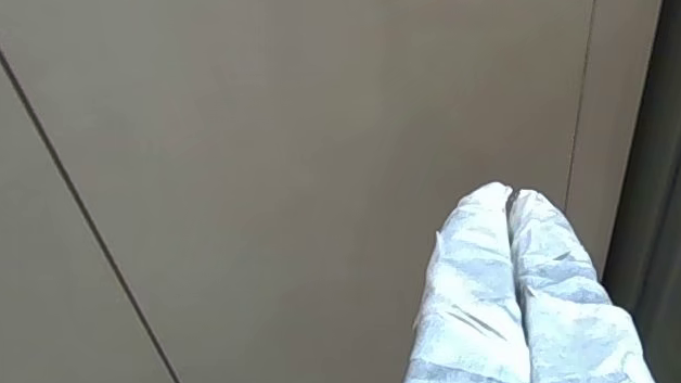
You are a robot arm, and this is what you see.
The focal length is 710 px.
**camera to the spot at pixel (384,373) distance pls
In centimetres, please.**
The depth is 88.2 centimetres.

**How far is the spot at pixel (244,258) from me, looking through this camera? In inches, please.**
About 27.4 inches from the camera.

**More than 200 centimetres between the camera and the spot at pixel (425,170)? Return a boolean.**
False

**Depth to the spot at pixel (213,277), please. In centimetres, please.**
Around 70.7 centimetres.

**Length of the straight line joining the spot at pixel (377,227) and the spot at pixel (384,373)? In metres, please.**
Straight line: 0.263 metres.

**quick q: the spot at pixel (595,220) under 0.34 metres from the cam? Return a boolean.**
False

